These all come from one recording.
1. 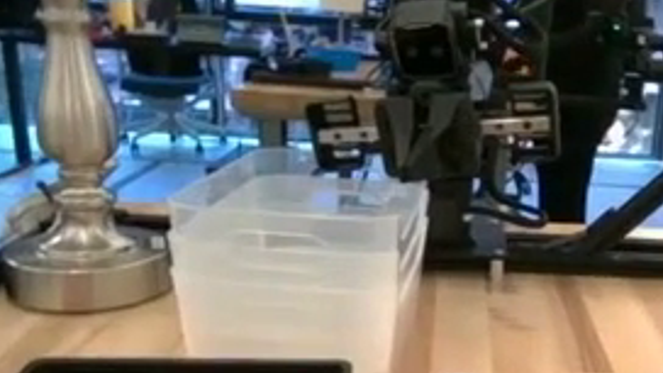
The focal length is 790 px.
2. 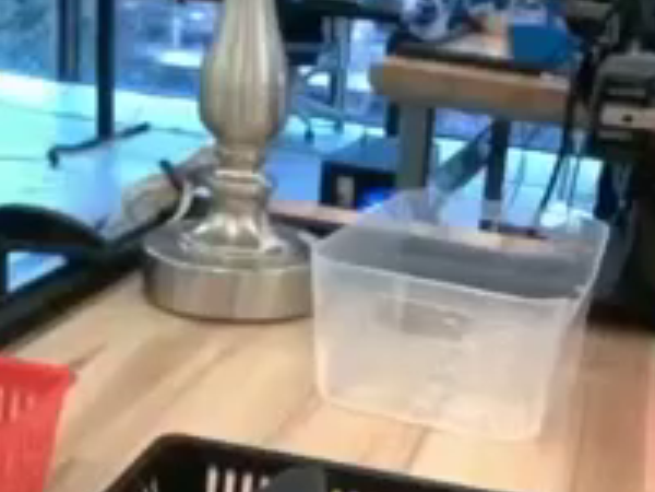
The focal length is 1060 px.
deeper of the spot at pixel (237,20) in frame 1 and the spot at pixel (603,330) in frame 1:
the spot at pixel (237,20) in frame 1
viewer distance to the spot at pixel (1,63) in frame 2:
5.40 m
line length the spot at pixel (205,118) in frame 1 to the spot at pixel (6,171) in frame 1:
1.10 m
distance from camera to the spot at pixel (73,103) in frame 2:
5.37 m
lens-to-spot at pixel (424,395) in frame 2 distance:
0.56 m
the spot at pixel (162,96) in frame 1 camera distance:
4.75 m
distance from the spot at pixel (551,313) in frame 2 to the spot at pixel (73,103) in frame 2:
5.08 m
